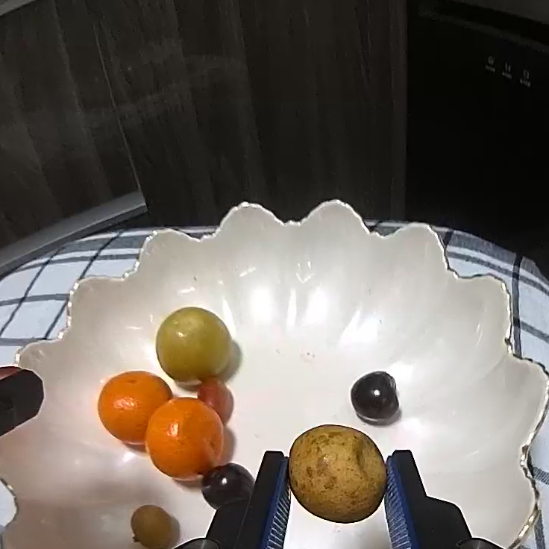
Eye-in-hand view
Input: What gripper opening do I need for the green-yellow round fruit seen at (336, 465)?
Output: around 2.4 centimeters
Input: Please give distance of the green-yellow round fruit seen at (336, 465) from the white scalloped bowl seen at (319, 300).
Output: around 20.2 centimeters
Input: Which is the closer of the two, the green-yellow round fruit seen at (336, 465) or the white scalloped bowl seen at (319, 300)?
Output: the green-yellow round fruit
